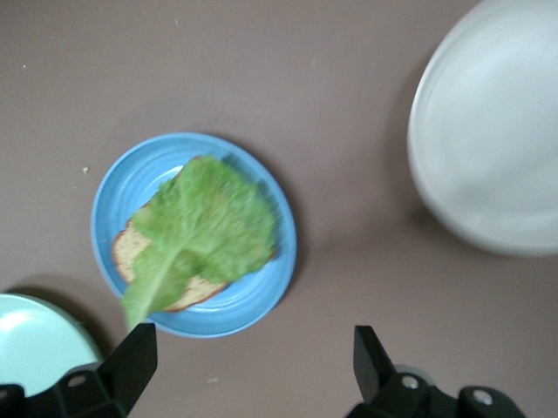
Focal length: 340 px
Operator: Is the blue plate near column 249, row 306 further back in the scene than the ruffled green lettuce leaf near column 209, row 218? (Y/N)
Robot: Y.
